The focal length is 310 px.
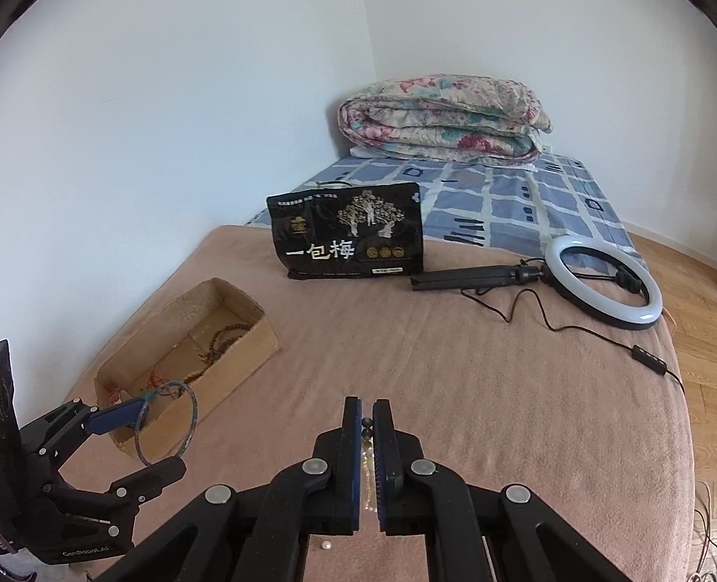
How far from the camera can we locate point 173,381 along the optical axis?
1.185 feet

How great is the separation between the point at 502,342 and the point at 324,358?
0.764 ft

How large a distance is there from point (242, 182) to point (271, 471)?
0.739 m

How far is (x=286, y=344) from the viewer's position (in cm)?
41.3

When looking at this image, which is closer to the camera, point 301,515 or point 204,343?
point 301,515

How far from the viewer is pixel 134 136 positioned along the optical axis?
1.493 feet

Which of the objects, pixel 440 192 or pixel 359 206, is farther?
pixel 440 192

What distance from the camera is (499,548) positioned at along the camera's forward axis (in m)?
0.050

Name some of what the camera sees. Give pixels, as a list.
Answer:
- pearl necklace (367, 431)

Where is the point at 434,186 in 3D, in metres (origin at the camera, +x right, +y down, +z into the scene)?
(0.215, -0.301, 0.829)

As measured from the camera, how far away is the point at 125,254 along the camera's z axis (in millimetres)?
505

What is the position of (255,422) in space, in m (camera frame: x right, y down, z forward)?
(-0.120, 0.150, 0.321)

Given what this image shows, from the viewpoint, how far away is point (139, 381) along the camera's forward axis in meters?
0.380

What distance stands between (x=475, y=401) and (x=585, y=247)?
440mm

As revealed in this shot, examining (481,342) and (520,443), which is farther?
(481,342)

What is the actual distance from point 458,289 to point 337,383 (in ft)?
0.770

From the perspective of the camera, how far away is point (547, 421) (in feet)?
0.882

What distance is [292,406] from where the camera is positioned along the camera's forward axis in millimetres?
334
